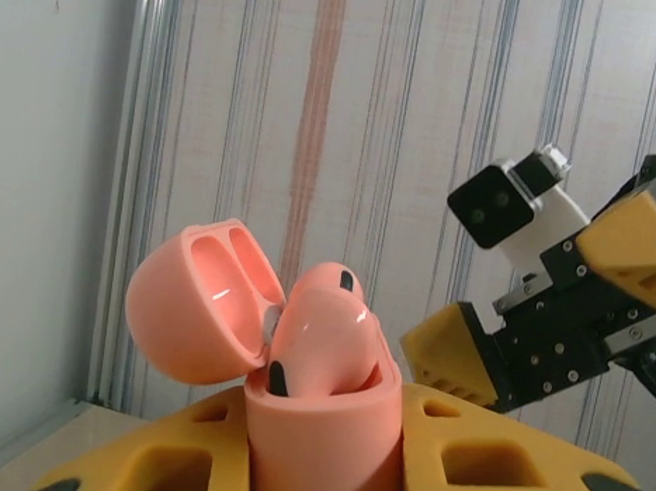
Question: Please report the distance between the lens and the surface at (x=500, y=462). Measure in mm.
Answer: Looks like 70 mm.

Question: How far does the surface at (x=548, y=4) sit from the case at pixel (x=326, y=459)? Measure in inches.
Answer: approx 28.5 in

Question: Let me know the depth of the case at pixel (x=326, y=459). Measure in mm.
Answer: The case at pixel (x=326, y=459) sits about 68 mm away.

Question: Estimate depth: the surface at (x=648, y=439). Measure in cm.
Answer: I'd estimate 70.2 cm.

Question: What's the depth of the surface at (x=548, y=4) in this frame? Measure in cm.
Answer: The camera is 65.8 cm from the surface at (x=548, y=4).

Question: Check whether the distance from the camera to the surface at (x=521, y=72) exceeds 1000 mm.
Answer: no

